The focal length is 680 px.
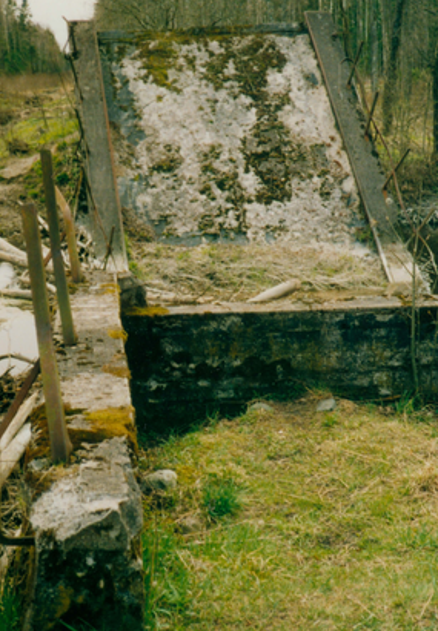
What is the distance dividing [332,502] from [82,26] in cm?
778

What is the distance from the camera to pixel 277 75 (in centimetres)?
922

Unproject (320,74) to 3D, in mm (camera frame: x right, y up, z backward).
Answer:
(1417, 3369, -9236)

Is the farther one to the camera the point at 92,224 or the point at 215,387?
the point at 92,224

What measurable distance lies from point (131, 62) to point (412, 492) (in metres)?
7.43

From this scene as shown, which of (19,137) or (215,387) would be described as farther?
(19,137)

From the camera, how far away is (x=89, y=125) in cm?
849

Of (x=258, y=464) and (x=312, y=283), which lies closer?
(x=258, y=464)

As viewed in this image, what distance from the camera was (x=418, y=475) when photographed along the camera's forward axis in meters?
4.02

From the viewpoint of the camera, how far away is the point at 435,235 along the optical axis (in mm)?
13621

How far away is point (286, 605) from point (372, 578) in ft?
1.56

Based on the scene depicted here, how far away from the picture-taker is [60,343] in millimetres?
3968

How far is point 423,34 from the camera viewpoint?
17260mm

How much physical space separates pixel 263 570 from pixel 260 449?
1.54 meters

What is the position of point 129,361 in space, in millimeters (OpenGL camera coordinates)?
(-704, -361, -5375)

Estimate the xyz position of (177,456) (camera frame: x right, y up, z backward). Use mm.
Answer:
(-275, -936, -4548)

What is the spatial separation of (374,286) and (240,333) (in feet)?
7.26

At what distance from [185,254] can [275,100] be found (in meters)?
2.84

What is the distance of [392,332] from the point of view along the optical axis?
18.1ft

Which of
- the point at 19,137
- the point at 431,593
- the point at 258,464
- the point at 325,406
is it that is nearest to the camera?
the point at 431,593

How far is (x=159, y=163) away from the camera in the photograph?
8.49 metres

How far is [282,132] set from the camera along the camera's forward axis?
876 centimetres

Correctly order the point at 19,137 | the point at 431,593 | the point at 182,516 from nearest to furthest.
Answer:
the point at 431,593, the point at 182,516, the point at 19,137
